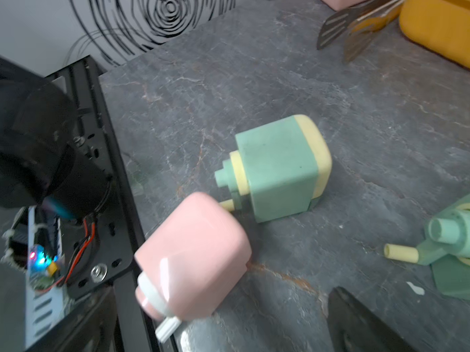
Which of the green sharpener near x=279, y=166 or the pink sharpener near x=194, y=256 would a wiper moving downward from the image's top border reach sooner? The green sharpener.
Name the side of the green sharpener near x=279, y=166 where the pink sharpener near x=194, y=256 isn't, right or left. Right.
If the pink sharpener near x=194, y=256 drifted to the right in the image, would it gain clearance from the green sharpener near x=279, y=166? No.
